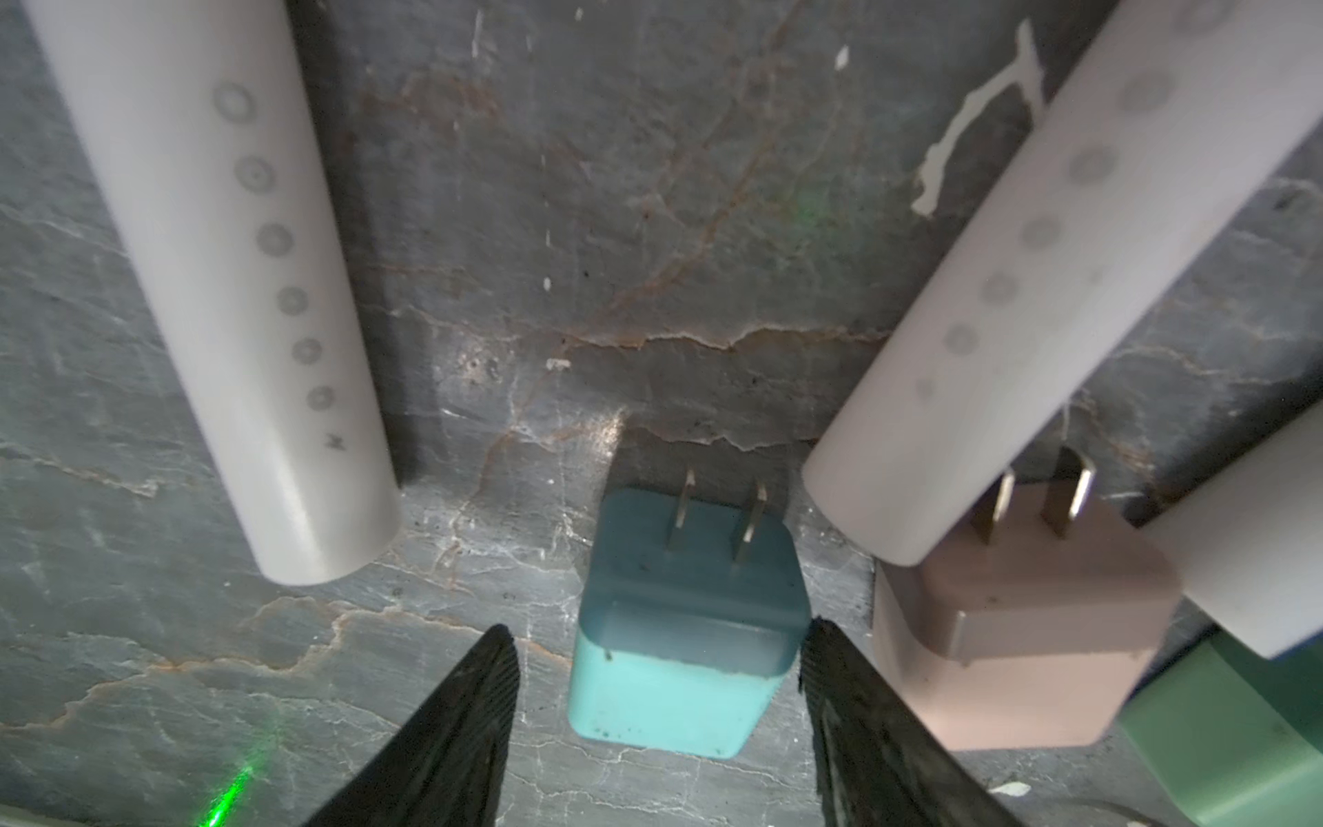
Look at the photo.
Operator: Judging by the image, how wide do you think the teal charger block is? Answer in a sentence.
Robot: It's about 39 millimetres across.
